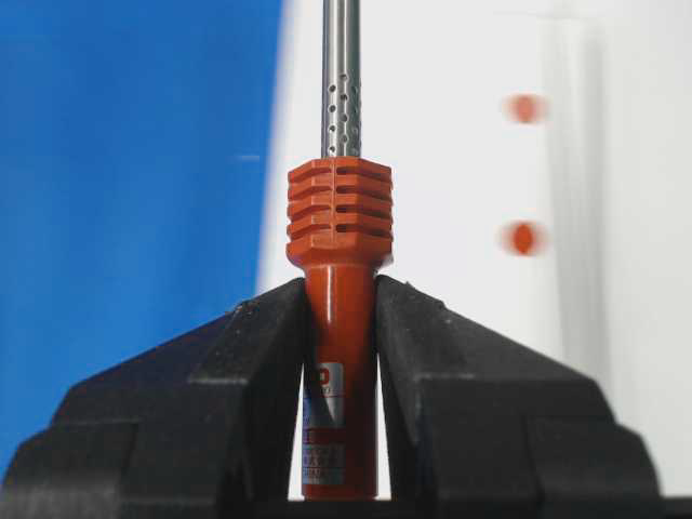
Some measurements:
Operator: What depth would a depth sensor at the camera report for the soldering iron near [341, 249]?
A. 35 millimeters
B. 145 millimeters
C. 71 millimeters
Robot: B. 145 millimeters
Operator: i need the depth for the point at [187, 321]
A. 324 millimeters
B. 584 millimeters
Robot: A. 324 millimeters
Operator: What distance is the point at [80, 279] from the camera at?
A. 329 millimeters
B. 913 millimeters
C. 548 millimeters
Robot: A. 329 millimeters
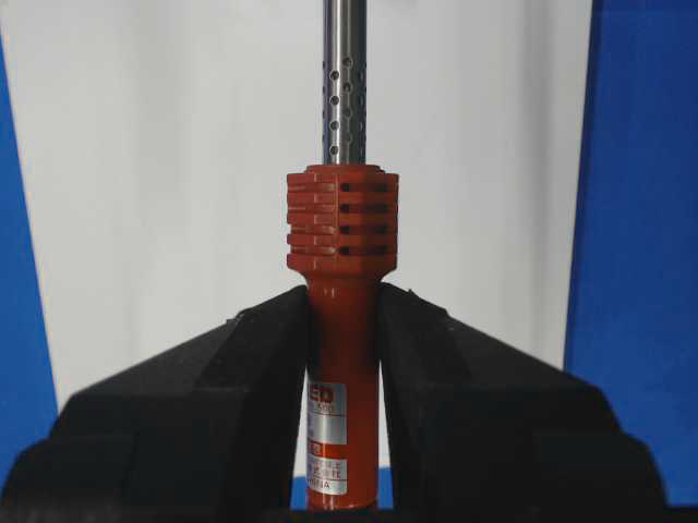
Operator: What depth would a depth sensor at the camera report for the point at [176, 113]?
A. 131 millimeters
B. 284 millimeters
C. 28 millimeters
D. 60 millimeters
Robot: B. 284 millimeters
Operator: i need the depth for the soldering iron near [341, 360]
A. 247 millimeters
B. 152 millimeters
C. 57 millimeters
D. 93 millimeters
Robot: B. 152 millimeters
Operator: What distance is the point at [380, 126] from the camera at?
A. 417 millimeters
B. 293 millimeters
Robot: B. 293 millimeters
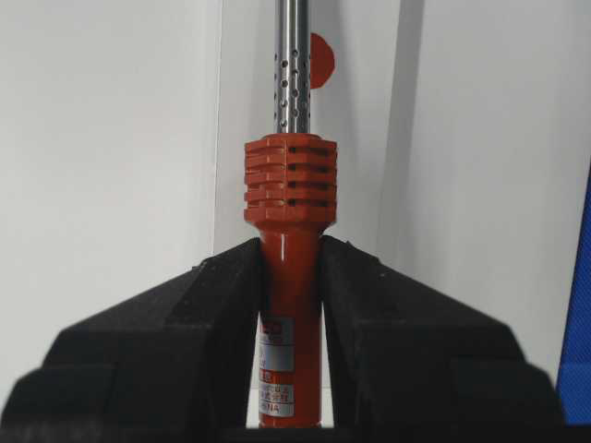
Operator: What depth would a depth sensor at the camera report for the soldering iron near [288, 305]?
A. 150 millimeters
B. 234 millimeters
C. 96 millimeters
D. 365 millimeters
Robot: A. 150 millimeters
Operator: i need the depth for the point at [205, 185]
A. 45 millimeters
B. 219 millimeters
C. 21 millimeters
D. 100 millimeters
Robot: B. 219 millimeters
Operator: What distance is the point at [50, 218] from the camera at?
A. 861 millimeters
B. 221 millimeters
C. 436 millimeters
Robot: B. 221 millimeters
